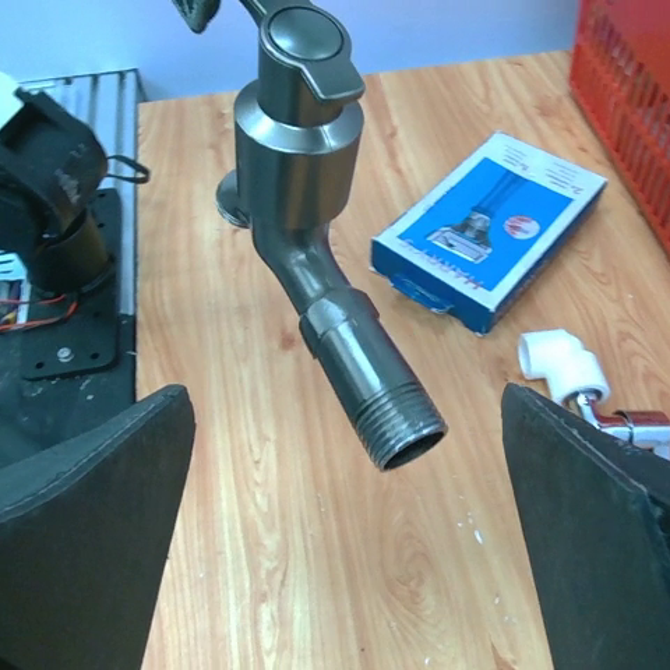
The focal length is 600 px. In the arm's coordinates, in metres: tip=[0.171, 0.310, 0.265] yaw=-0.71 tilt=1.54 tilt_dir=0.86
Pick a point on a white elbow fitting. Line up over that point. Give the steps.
White elbow fitting: at (556, 359)
Where the gripper would land: (335, 626)
Error right in the picture ≈ 0.149 m
Error up in the picture ≈ 0.162 m
Picture right, in the arm's axes = (cos(yaw), sin(yaw)) = (cos(-0.71), sin(-0.71)) = (0.758, -0.652)
Picture up, in the arm's axes = (-sin(yaw), cos(yaw)) = (0.652, 0.758)
Move = error right × picture right + error up × picture up = 0.149 × (0.758, -0.652) + 0.162 × (0.652, 0.758) = (0.219, 0.026) m
Target = tip + move = (0.171, 0.310) + (0.219, 0.026) = (0.390, 0.336) m
Length of the move = √(0.219² + 0.026²) = 0.221 m
Lined up before the move (within 0.02 m)? 0.221 ≥ 0.02, so no
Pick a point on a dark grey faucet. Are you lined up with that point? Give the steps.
Dark grey faucet: at (298, 110)
Where the gripper would land: (335, 626)
Error right in the picture ≈ -0.007 m
Error up in the picture ≈ 0.052 m
Picture right, in the arm's axes = (cos(yaw), sin(yaw)) = (cos(-0.71), sin(-0.71)) = (0.758, -0.652)
Picture up, in the arm's axes = (-sin(yaw), cos(yaw)) = (0.652, 0.758)
Move = error right × picture right + error up × picture up = -0.007 × (0.758, -0.652) + 0.052 × (0.652, 0.758) = (0.029, 0.044) m
Target = tip + move = (0.171, 0.310) + (0.029, 0.044) = (0.200, 0.354) m
Length of the move = √(0.029² + 0.044²) = 0.053 m
Lined up (within 0.02 m)? 0.053 ≥ 0.02, so no
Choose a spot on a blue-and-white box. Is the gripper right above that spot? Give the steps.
Blue-and-white box: at (469, 244)
Where the gripper would land: (335, 626)
Error right in the picture ≈ 0.101 m
Error up in the picture ≈ 0.273 m
Picture right, in the arm's axes = (cos(yaw), sin(yaw)) = (cos(-0.71), sin(-0.71)) = (0.758, -0.652)
Picture up, in the arm's axes = (-sin(yaw), cos(yaw)) = (0.652, 0.758)
Move = error right × picture right + error up × picture up = 0.101 × (0.758, -0.652) + 0.273 × (0.652, 0.758) = (0.255, 0.141) m
Target = tip + move = (0.171, 0.310) + (0.255, 0.141) = (0.426, 0.451) m
Length of the move = √(0.255² + 0.141²) = 0.291 m
Lined up (within 0.02 m)? 0.291 ≥ 0.02, so no
